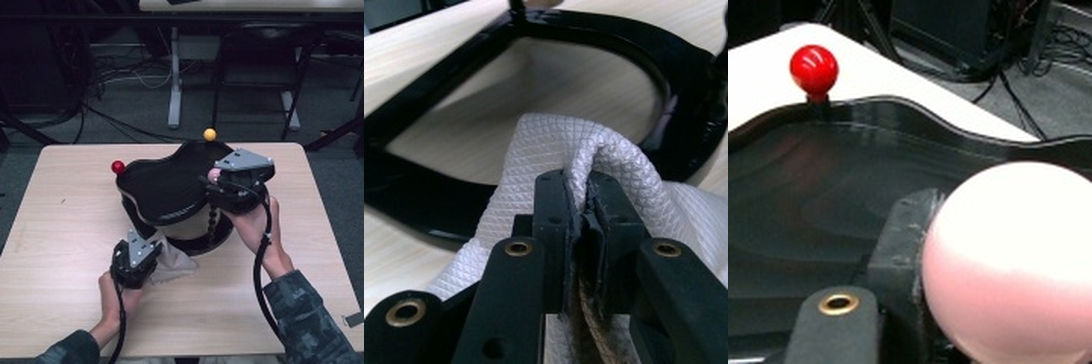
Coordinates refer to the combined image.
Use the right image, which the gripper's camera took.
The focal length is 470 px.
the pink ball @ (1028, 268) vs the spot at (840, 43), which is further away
spot at (840, 43)
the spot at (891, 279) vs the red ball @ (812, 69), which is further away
red ball @ (812, 69)
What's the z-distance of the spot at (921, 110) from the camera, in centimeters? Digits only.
32.9
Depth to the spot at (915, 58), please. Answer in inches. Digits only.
71.4
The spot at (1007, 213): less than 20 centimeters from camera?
Yes
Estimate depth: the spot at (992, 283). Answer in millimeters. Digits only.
69
